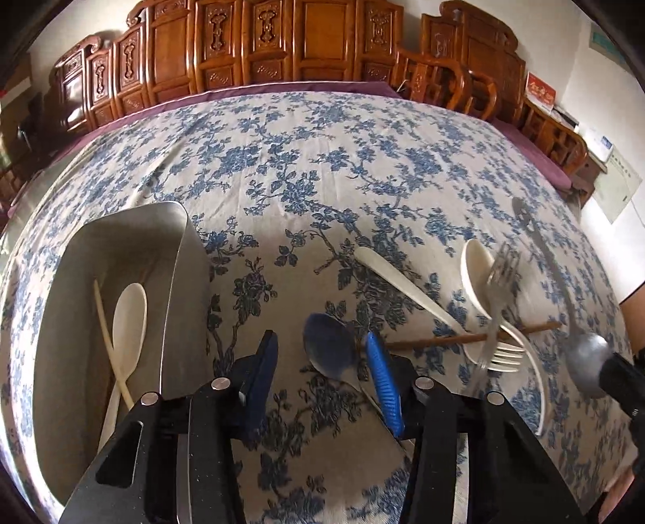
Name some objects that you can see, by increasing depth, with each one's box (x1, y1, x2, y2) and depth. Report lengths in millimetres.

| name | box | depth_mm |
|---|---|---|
| white plastic spoon | [97, 283, 147, 453] | 127 |
| metal spoon | [303, 313, 383, 419] | 136 |
| wooden chopstick | [385, 321, 562, 351] | 152 |
| white plastic spoon | [460, 239, 548, 436] | 163 |
| metal fork | [464, 242, 520, 397] | 187 |

